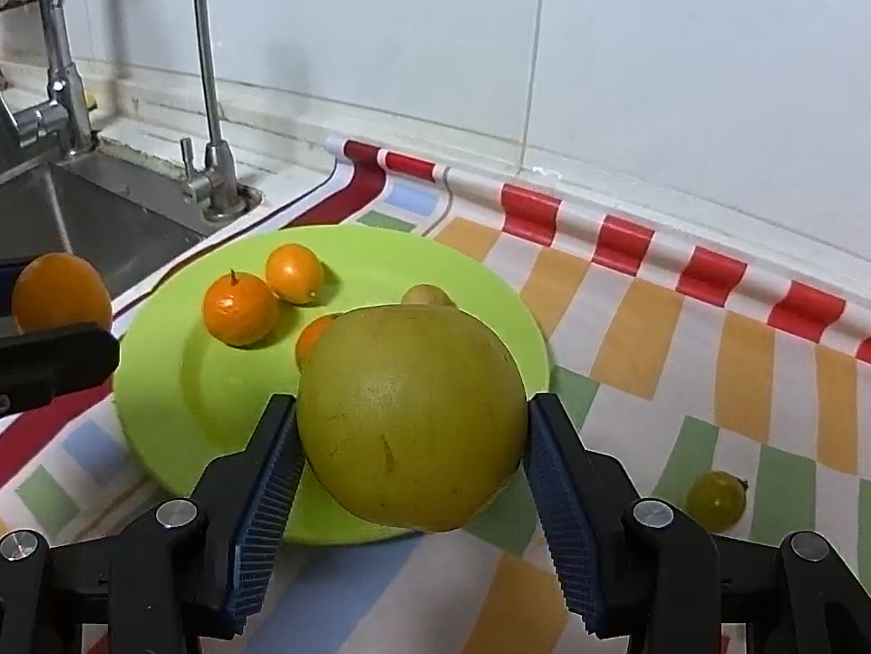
Can I get the width of the large yellow-green fruit? Round it.
Answer: Probably around 5 centimeters.
Depth-wise, the tap at column 211, row 186 or the large yellow-green fruit: which comes first?
Answer: Closer: the large yellow-green fruit
Work out how far the lime green plate is from the camera's viewpoint. Round it.
Answer: 25 centimeters from the camera.
